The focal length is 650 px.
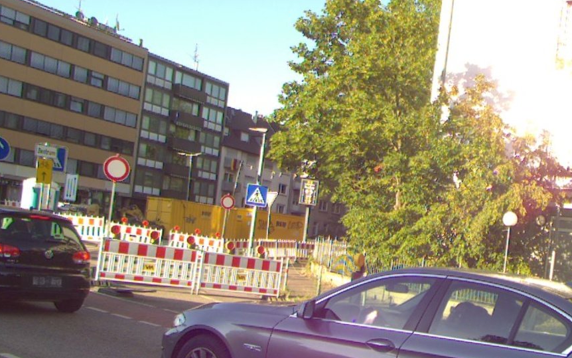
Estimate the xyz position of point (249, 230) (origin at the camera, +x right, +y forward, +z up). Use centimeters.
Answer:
(-259, 5156, -383)

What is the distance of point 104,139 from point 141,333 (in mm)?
63692

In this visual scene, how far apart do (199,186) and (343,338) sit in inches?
3007

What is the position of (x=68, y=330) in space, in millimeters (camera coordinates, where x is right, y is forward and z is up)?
(-2826, 9289, -1963)

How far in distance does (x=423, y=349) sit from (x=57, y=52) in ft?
221

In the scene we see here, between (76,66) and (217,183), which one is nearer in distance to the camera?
(76,66)

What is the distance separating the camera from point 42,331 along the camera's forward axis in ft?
29.7

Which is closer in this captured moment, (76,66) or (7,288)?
(7,288)

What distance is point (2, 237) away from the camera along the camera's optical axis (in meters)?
9.84

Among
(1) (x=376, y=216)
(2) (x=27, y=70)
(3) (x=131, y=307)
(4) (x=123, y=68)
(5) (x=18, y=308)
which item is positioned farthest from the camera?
(4) (x=123, y=68)

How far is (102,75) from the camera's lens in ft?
231

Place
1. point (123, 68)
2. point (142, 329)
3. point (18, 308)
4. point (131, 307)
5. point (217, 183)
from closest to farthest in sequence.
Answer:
point (142, 329)
point (18, 308)
point (131, 307)
point (123, 68)
point (217, 183)

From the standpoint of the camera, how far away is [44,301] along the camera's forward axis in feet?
33.4

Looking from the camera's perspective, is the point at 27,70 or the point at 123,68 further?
the point at 123,68

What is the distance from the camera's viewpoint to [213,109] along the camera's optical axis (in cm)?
8162

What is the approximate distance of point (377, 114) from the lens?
2037cm

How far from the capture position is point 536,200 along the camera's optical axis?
16.0 m

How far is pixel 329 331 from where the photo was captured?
4.67 meters

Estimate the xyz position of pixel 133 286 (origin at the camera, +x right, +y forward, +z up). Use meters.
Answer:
(-3.50, 16.33, -2.48)

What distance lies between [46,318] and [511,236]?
12036mm

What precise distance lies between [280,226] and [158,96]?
28543mm

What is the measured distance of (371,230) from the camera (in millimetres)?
19047

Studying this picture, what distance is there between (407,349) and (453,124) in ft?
51.8
